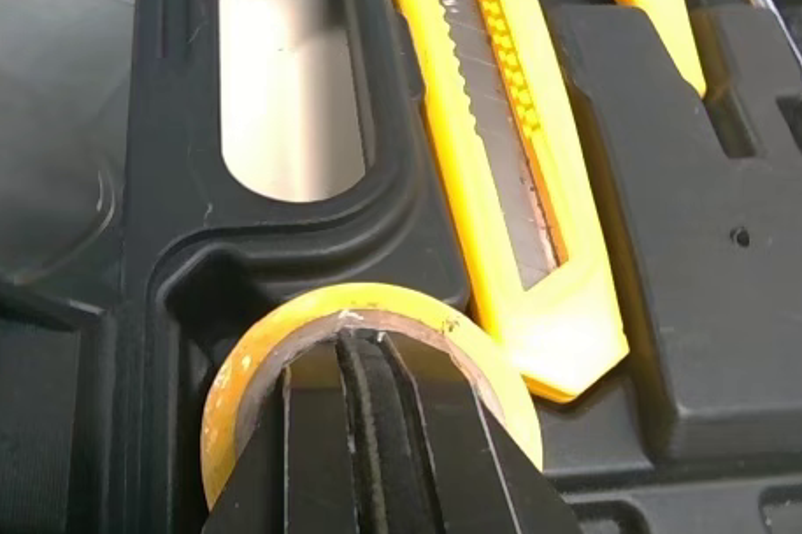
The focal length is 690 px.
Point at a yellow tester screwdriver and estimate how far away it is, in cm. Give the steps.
Location: (495, 99)
Edges: (431, 141), (569, 105)
Apparent size = √((569 − 431)² + (141 − 105)²) = 143 px
True size ≈ 2.8 cm
Distance from the camera = focal length × true size / apparent size = 690 × 2.8 / 143 = 13.5 cm
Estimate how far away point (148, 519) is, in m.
0.090
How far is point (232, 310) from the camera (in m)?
0.111
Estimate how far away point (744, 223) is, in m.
0.127
